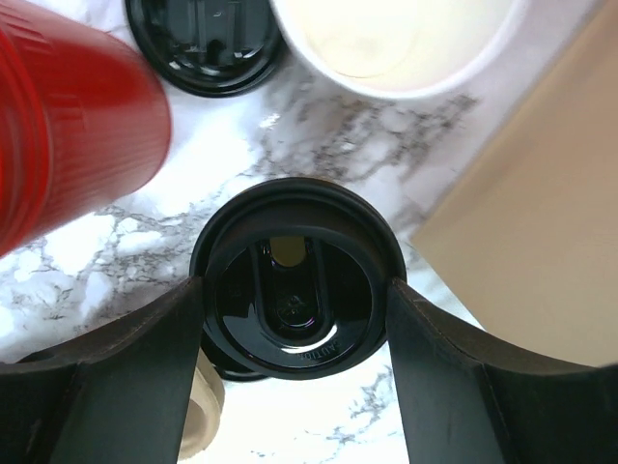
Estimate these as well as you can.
the spot at (246, 40) observed depth = 22 centimeters.
closer: the spot at (206, 45) or the spot at (290, 146) = The spot at (206, 45).
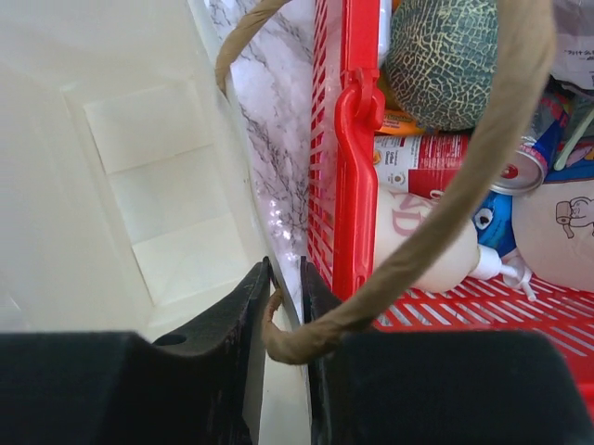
the spot at (511, 244) observed depth = 32 centimeters.
closer: the spot at (391, 146) or the spot at (249, 349) = The spot at (249, 349).
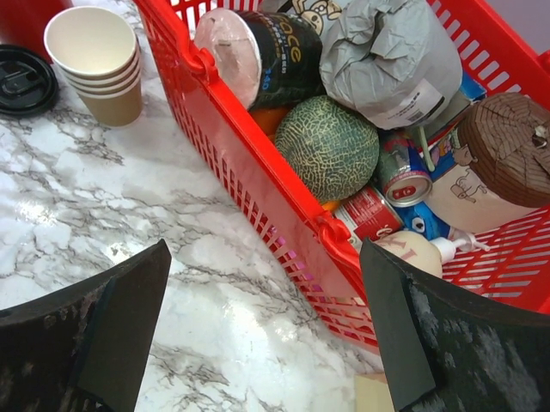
the spot at (27, 313) observed depth = 8 centimeters.
closer: the spot at (26, 342) or the spot at (131, 235) = The spot at (26, 342).
